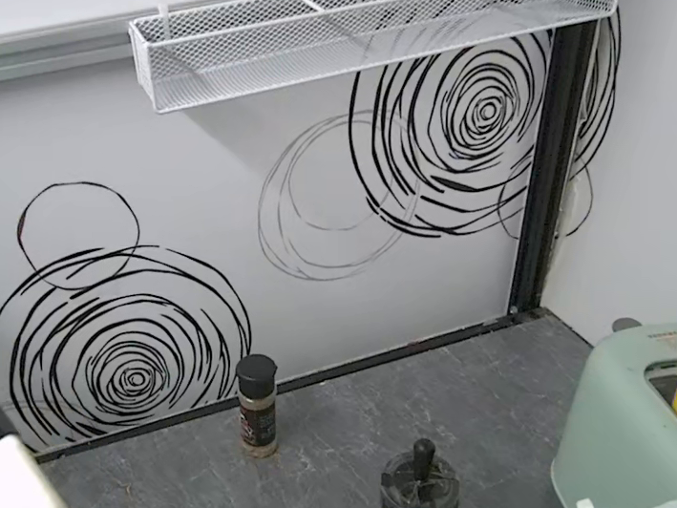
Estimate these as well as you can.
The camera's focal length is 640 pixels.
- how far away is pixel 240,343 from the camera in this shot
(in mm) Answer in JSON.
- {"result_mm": 783}
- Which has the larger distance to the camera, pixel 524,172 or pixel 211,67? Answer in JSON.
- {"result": "pixel 524,172"}
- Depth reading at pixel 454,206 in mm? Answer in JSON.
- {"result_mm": 832}
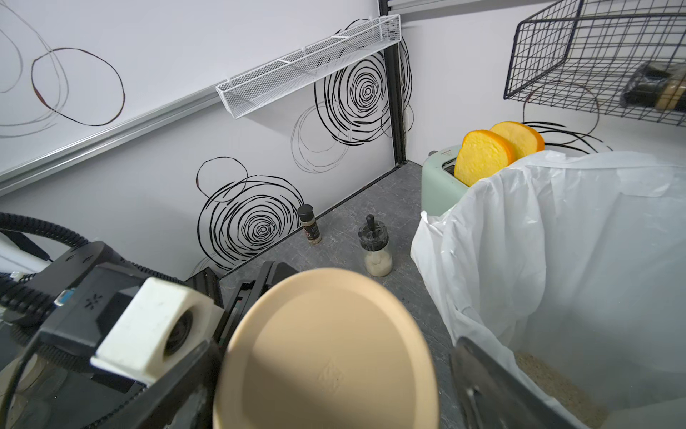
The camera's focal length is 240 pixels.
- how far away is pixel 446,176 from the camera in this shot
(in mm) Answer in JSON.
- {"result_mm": 473}
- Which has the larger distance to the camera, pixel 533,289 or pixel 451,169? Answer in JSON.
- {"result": "pixel 451,169"}
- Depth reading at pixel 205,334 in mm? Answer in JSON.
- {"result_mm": 120}
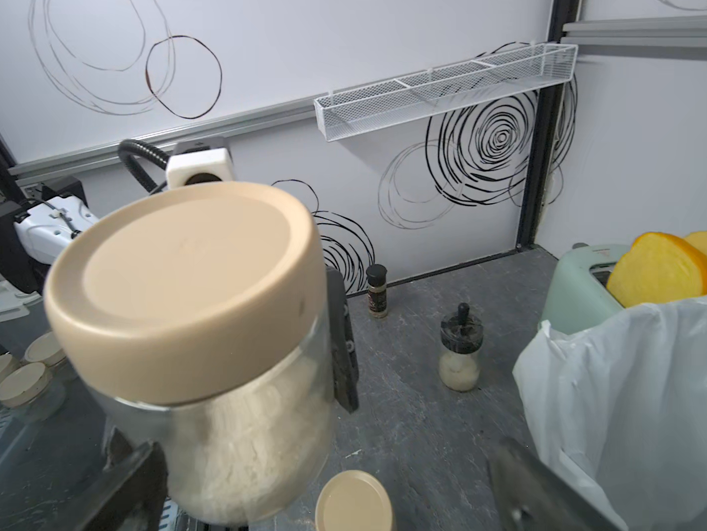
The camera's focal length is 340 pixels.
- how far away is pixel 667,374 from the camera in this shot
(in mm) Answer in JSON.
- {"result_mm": 285}
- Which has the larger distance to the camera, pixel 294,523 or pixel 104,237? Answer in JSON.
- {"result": "pixel 294,523"}
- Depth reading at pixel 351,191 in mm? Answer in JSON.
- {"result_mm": 724}
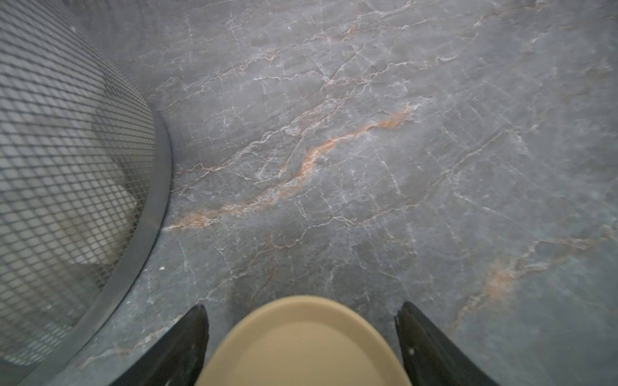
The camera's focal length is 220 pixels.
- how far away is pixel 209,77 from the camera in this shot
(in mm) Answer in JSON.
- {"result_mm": 175}
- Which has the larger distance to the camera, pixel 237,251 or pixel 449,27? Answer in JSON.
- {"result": "pixel 449,27"}
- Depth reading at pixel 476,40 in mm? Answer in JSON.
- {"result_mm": 161}
